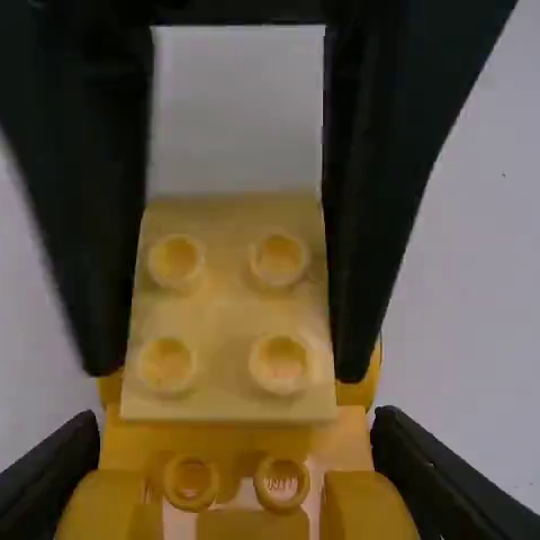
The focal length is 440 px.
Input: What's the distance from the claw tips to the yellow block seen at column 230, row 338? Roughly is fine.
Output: Roughly 3 cm.
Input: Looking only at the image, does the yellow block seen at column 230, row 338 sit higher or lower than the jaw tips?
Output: Higher.
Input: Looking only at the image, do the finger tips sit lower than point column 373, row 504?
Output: No.
